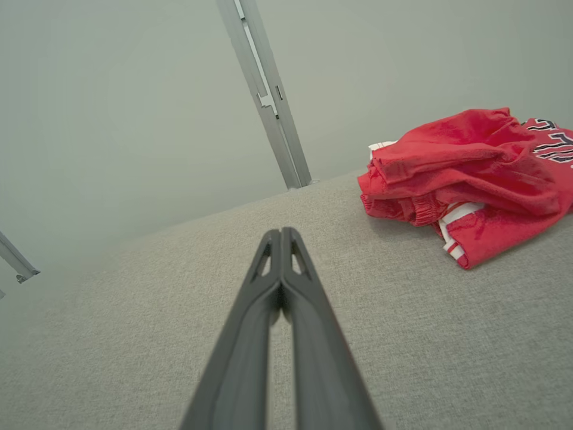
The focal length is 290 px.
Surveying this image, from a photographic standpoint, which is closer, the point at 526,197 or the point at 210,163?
the point at 526,197

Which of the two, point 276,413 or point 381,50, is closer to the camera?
point 276,413

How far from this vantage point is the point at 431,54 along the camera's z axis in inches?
26.21

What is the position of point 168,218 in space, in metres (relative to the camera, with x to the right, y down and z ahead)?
(-0.358, 0.012, 0.887)

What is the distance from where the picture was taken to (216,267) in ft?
1.191

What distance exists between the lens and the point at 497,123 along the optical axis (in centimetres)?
27.9

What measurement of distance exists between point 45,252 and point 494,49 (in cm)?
142.0

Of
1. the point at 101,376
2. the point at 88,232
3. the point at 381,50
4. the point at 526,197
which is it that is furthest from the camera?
the point at 88,232

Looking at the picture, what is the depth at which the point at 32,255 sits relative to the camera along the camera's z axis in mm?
974

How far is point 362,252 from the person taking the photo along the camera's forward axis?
30.4cm

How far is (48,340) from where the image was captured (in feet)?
1.179

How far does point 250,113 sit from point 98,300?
531 mm

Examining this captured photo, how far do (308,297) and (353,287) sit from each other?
20.8 cm

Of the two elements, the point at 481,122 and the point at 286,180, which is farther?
the point at 286,180

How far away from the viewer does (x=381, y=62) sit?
0.676 m

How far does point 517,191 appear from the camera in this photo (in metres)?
0.247

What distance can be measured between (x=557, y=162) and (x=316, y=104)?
0.526 meters

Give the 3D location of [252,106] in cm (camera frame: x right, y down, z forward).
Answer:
(-8.3, -26.7, 72.3)

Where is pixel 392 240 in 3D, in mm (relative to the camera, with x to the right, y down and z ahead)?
(108, 26, 306)

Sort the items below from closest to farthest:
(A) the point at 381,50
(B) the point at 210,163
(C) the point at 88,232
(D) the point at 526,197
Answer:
(D) the point at 526,197 < (A) the point at 381,50 < (B) the point at 210,163 < (C) the point at 88,232

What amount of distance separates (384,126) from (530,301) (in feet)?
1.990

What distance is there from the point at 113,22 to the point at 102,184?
0.427 metres

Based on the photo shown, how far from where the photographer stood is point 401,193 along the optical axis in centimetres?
27.7
